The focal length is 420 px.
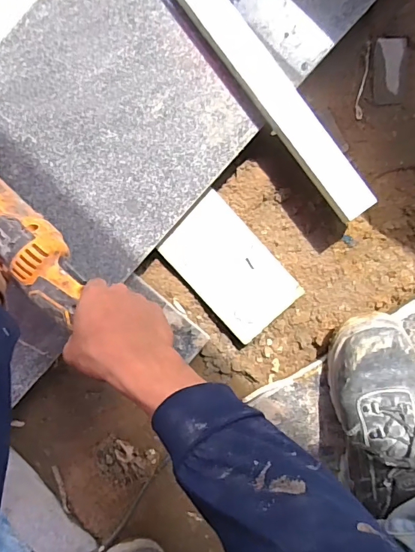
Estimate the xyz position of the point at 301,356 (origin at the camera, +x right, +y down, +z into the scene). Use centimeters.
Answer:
(12.7, 10.8, 56.4)

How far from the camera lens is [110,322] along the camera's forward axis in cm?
35.2

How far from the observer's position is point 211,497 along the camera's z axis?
265 millimetres

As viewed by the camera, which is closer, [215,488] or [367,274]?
[215,488]

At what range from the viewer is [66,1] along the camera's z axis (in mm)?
493

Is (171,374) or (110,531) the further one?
(110,531)

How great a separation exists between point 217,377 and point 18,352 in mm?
252

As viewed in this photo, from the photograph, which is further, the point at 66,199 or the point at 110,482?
the point at 110,482

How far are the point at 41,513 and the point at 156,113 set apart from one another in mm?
541

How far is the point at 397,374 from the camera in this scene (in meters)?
0.480

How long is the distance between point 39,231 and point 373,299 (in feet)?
1.343

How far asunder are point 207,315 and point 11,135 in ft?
1.058

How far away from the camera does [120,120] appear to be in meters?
0.503

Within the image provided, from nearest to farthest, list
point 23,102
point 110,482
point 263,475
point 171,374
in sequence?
point 263,475, point 171,374, point 23,102, point 110,482

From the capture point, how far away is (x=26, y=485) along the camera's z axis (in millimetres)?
567

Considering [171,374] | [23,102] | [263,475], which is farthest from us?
[23,102]

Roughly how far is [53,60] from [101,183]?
15.0 cm

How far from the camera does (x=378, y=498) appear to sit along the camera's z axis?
0.432 meters

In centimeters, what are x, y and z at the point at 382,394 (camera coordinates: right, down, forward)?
(20.1, 13.7, 48.3)

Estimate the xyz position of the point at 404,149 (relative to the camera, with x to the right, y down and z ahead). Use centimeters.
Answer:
(25.7, -16.5, 55.2)

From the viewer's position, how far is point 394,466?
427mm

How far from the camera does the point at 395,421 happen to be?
18.51 inches

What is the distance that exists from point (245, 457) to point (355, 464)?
10.93 inches
